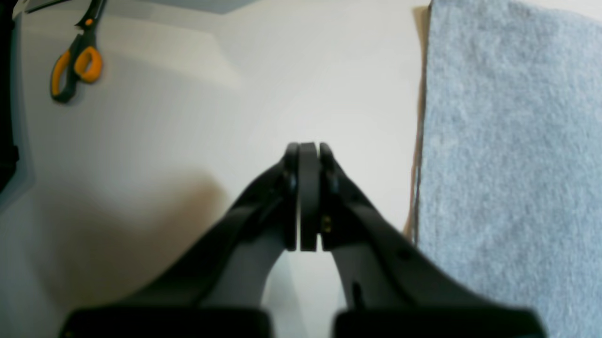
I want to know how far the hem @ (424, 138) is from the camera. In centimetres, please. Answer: The hem @ (424, 138) sits about 20.4 cm away.
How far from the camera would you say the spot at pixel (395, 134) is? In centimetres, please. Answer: The spot at pixel (395, 134) sits about 21.2 cm away.
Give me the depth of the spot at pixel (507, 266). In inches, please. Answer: Roughly 6.5 in.
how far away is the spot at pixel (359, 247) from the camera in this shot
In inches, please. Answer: I'd say 2.9 in.
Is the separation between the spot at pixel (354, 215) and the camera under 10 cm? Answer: yes
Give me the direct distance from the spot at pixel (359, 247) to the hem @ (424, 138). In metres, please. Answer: Around 0.160 m.
